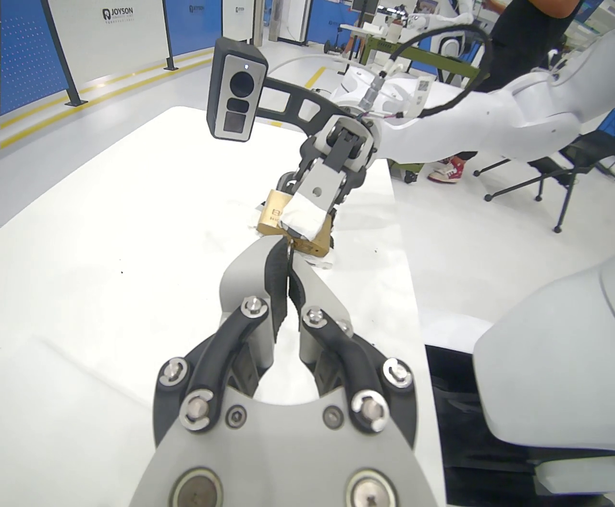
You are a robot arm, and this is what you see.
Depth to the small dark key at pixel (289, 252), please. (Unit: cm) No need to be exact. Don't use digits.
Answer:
thirteen centimetres
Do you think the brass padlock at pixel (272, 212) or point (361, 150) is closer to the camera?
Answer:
the brass padlock at pixel (272, 212)
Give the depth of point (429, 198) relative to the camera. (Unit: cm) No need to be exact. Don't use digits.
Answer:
one hundred seventy-five centimetres
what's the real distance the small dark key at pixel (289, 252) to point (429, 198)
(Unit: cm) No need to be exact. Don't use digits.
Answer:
two hundred centimetres
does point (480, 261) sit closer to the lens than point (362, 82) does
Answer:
no
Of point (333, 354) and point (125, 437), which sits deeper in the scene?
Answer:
point (125, 437)
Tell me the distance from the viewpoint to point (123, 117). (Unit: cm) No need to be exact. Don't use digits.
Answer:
one hundred seventy-nine centimetres
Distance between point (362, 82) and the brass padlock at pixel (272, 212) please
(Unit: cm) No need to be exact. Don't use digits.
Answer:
twenty-one centimetres
